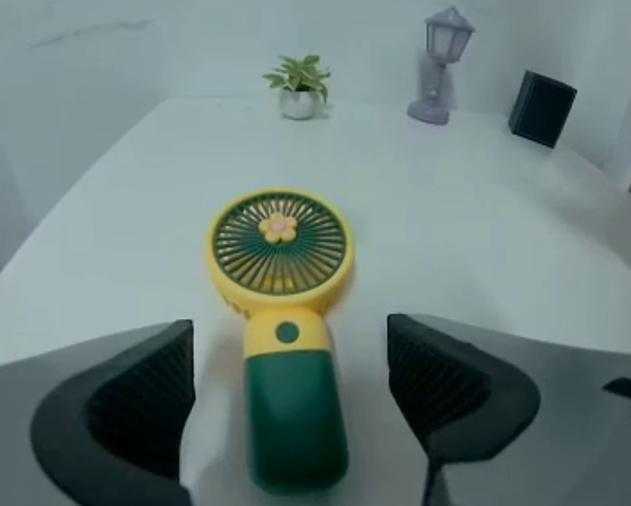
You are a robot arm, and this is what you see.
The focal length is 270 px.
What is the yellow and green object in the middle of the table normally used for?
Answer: Blowing air to cool a person
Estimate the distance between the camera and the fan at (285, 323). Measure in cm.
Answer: 11.1
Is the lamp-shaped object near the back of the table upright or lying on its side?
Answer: The lamp-shaped object is standing upright.
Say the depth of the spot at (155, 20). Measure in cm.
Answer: 28.3
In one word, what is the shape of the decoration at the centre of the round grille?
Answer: Flower
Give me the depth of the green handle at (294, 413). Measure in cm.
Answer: 9.2
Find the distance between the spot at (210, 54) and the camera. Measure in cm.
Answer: 34.4
